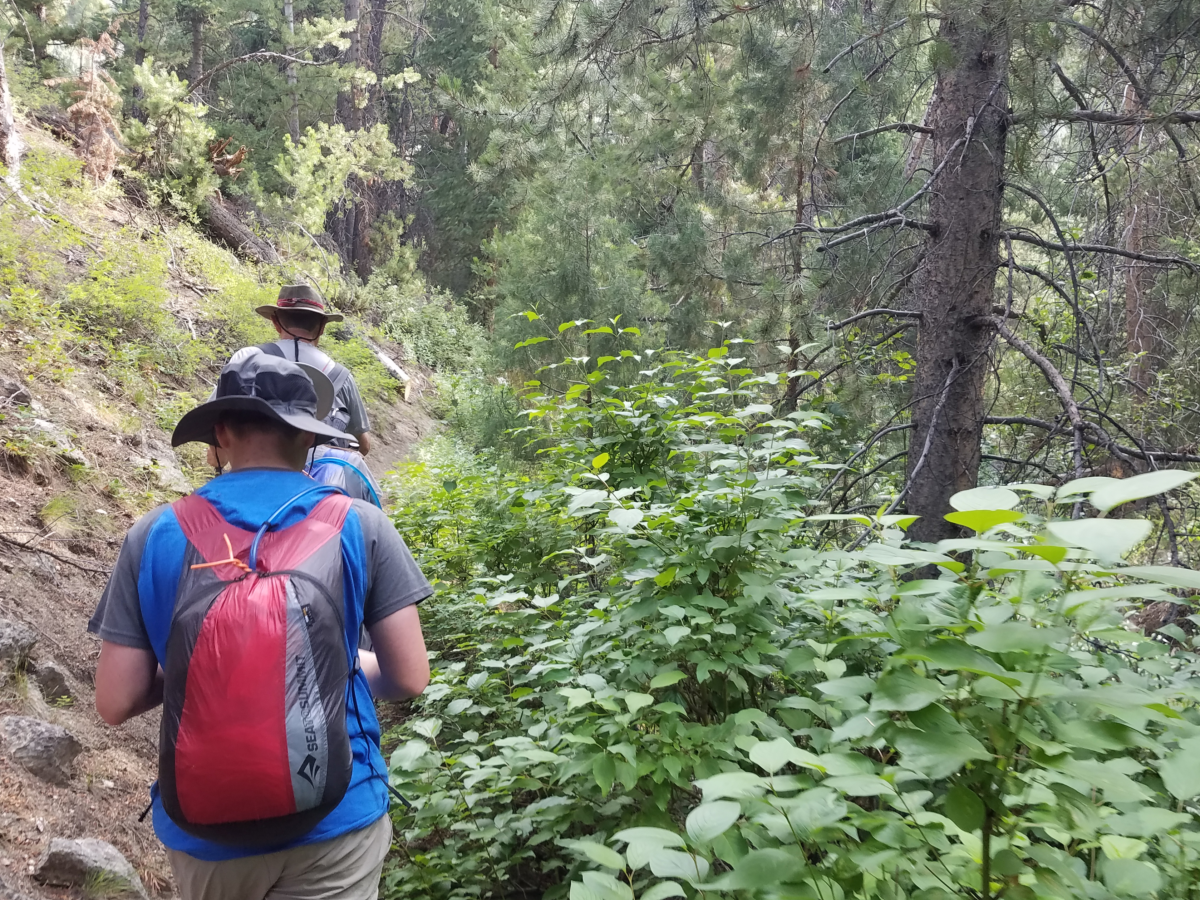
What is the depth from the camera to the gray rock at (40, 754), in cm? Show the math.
Edge pixels: (0, 719), (80, 753)
Real size parallel to the image plane ≈ 34.2 cm
Size in pixels = √((80 - 0)² + (753 - 719)²) = 87 px
Focal length ≈ 790 px
Depth = focal length × real size / size in pixels = 790 × 34.2 / 87 = 310.6 cm
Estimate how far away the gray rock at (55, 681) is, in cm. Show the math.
Edge pixels: (43, 660), (68, 704)
Real size parallel to the image plane ≈ 22.8 cm
Size in pixels = √((68 - 43)² + (704 - 660)²) = 51 px
Depth = focal length × real size / size in pixels = 790 × 22.8 / 51 = 353.2 cm
